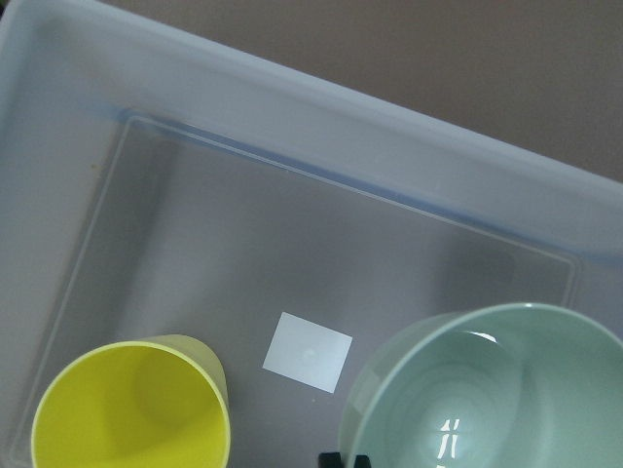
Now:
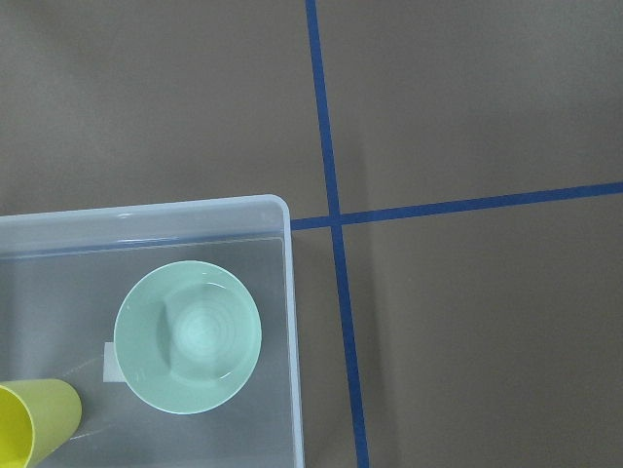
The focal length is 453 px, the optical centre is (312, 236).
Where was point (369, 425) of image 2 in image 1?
out of view
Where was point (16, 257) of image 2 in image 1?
[190, 136]
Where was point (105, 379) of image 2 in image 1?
[266, 365]
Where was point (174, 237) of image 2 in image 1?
[432, 203]
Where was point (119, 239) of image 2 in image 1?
[359, 174]
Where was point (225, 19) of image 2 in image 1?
out of view
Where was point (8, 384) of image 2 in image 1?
[186, 353]
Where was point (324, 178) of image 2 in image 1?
out of view
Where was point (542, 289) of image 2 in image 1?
out of view
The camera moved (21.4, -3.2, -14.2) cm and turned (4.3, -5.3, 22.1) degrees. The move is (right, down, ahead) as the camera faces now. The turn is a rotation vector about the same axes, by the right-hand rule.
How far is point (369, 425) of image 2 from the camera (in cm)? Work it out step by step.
In image 1: out of view, so can't triangulate
Depth ≈ 38.5 cm
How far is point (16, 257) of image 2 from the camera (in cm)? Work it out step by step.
In image 1: (190, 136)
Lens distortion: small
With the camera's turn undone = (190, 136) rotated by (-4.3, 5.3, -22.1) degrees = (213, 216)
Shift in x = 213 − 16 = 197 px
Pixels from centre = 213 − 312 = -99 px
Depth = (focal length × move right − pixels from centre × move ahead) / shift = (453 × 21.4 − (-99) × (-14.2)) / 197 = (9694.2 − 1405.8) / 197 = 8288.4 / 197 = 42.1 cm
